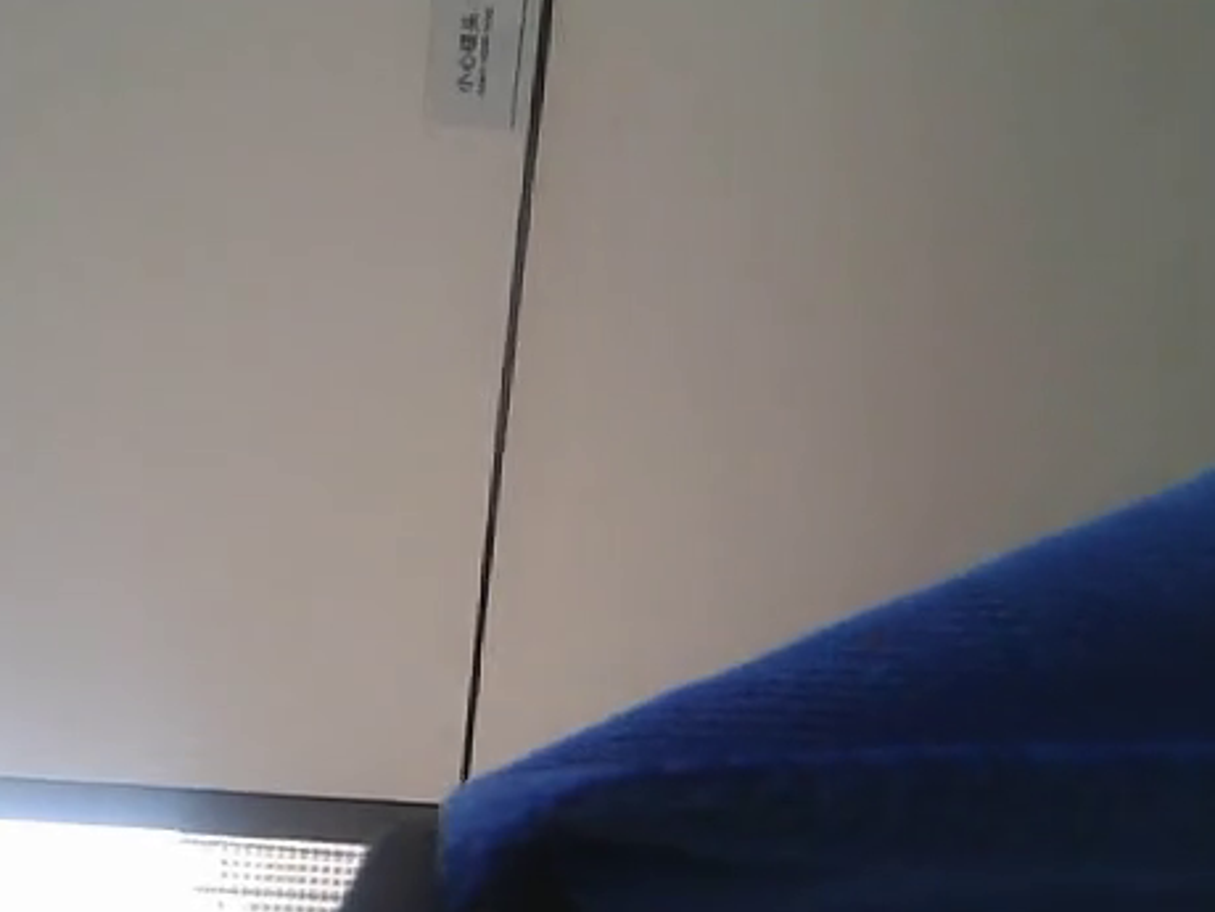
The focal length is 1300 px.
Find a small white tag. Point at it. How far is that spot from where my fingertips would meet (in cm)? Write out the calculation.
Where the fingertips would meet: pixel (452, 909), depth ~ 12.0 cm
Small white tag: pixel (466, 104), depth ~ 80.7 cm
Forward = object depth - fingertip depth = 80.7 - 12.0 = 68.7 cm
Right of the fingertips ~ 1.8 cm
Down from the fingertips ~ -31.5 cm
Straight-line distance = sqrt(forward**2 + right**2 + down**2) = sqrt(68.7**2 + 1.8**2 + (-31.5)**2) = 75.6 cm
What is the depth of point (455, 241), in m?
0.859
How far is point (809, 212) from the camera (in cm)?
84.1
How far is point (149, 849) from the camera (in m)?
1.252
